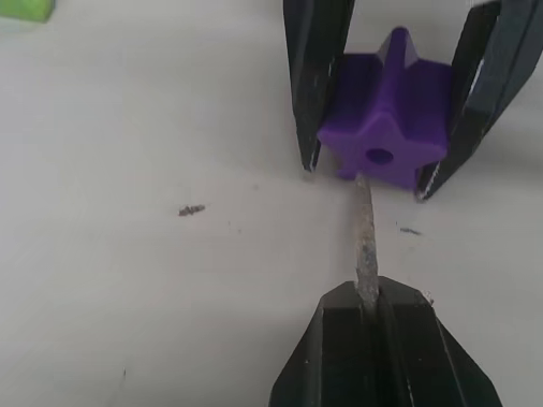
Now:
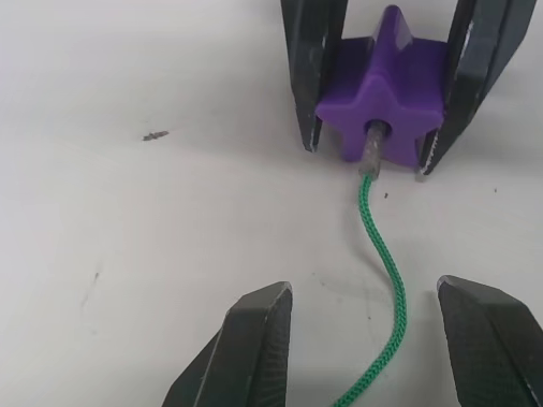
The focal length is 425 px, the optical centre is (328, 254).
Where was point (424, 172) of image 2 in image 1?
moved
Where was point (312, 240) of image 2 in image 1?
hidden
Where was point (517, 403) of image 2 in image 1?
on the gripper
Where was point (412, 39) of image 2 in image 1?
moved
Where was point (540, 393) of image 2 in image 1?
on the gripper
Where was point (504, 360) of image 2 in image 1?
on the gripper
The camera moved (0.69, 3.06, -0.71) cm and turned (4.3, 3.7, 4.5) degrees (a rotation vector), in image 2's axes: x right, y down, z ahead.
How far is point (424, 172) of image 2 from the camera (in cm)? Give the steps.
Match in image 1: it moved, so can't triangulate
Estimated depth: about 11.4 cm
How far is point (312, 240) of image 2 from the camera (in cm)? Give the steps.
Match in image 1: hidden, so can't triangulate
Estimated depth: about 11.0 cm
